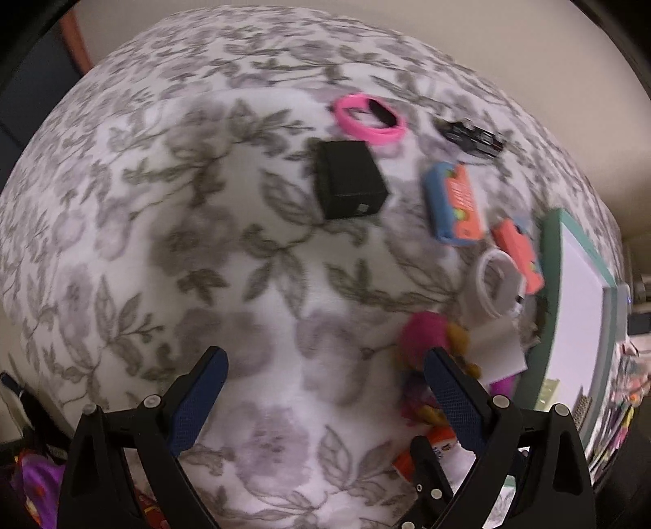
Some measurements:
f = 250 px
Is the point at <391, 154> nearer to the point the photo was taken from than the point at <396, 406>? no
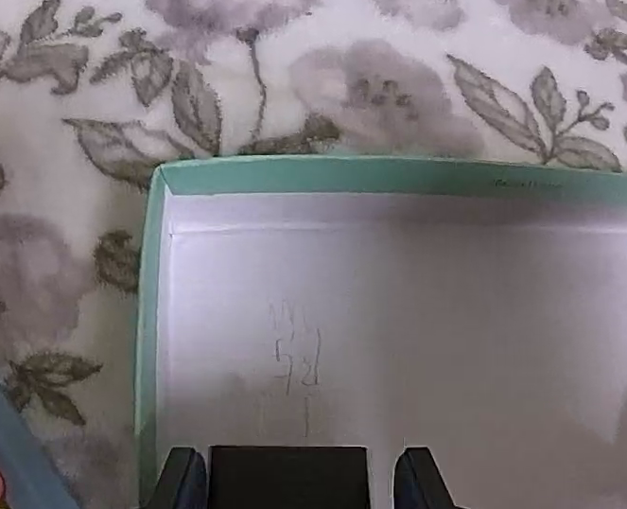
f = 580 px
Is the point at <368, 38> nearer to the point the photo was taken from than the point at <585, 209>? no
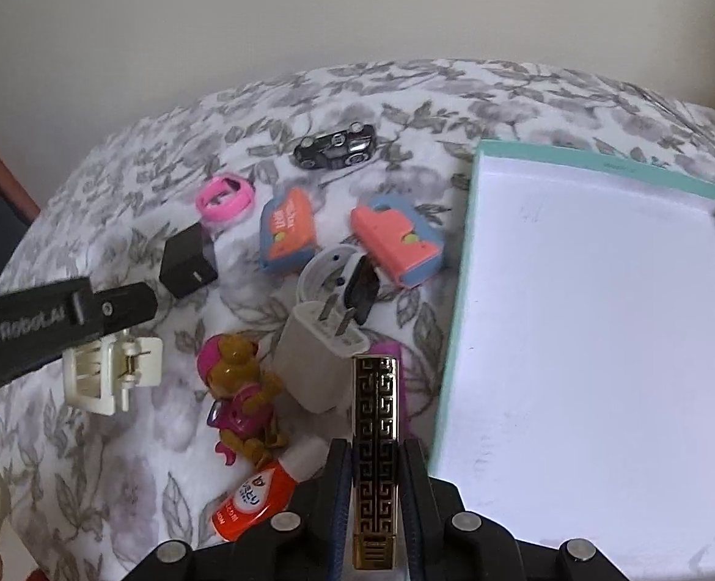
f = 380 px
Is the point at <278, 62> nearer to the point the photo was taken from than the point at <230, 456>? no
